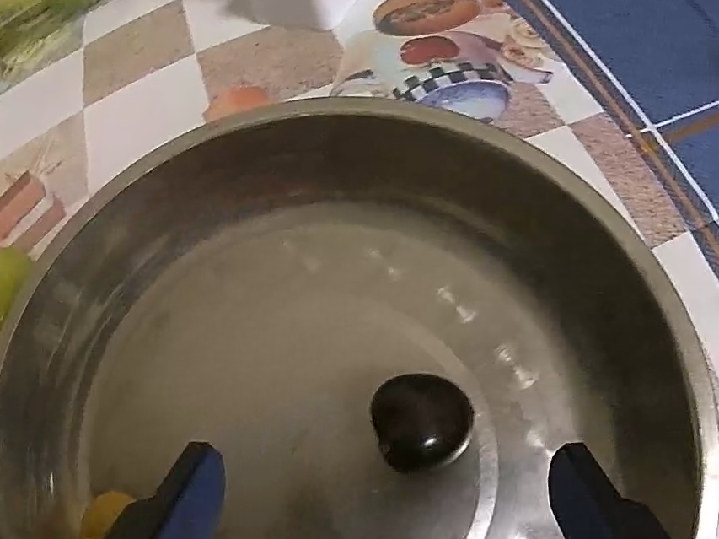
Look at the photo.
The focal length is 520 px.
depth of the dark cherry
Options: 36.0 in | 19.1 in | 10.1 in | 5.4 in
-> 5.4 in
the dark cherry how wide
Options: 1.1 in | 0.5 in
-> 1.1 in
